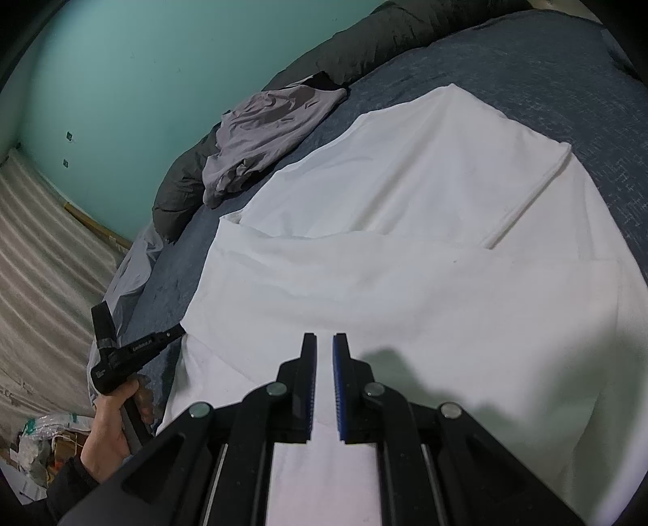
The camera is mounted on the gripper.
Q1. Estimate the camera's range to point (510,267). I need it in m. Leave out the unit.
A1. 0.105

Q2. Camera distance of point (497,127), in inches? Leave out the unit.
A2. 5.6

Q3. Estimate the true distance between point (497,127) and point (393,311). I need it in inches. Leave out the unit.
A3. 7.1

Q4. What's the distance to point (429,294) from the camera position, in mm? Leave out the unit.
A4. 133

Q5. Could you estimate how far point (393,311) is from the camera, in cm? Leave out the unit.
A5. 14.3

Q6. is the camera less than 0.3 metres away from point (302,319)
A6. yes

